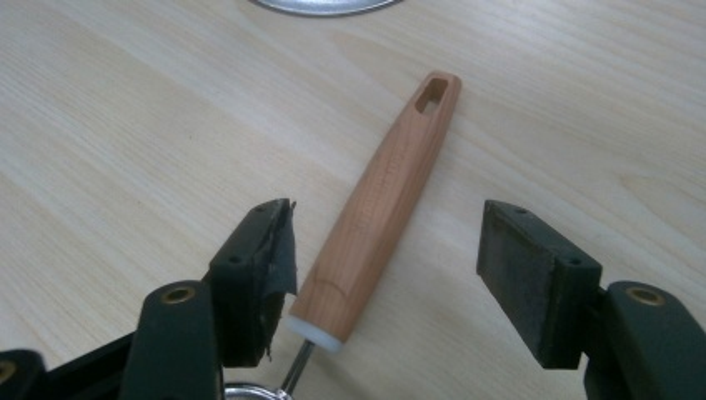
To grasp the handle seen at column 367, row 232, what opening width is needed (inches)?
Approx. 0.9 in

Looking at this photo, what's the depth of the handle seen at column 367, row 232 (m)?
Approx. 0.131 m

